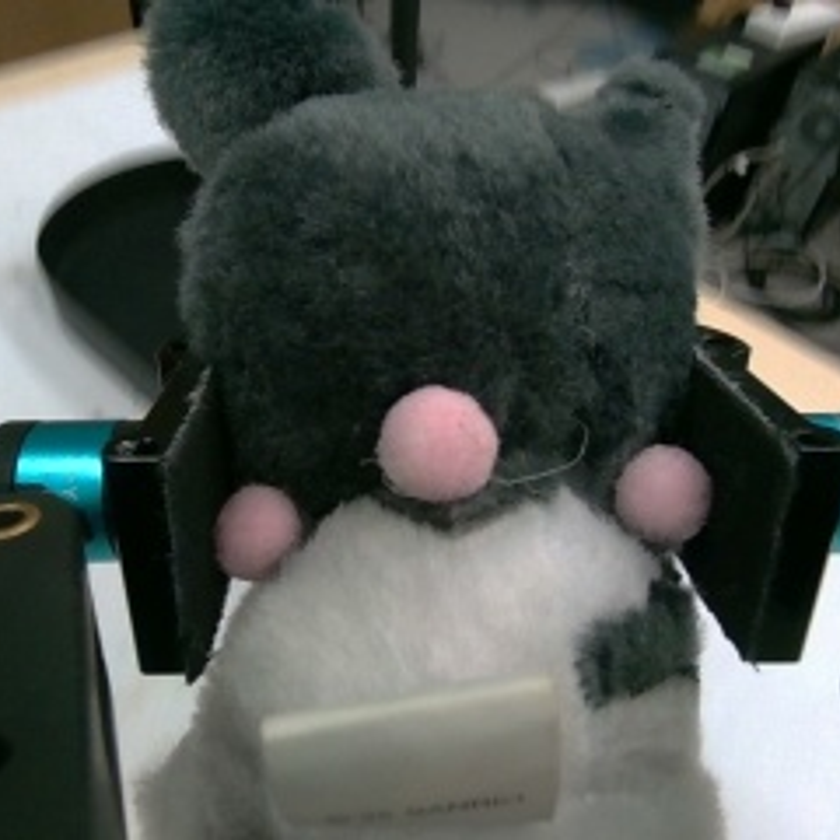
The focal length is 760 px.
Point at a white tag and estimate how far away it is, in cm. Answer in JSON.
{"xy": [442, 757], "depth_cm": 6.7}
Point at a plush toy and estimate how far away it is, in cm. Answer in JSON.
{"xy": [442, 239], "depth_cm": 8.4}
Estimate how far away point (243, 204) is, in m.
0.087
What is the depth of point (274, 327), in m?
0.088
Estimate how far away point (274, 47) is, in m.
0.095
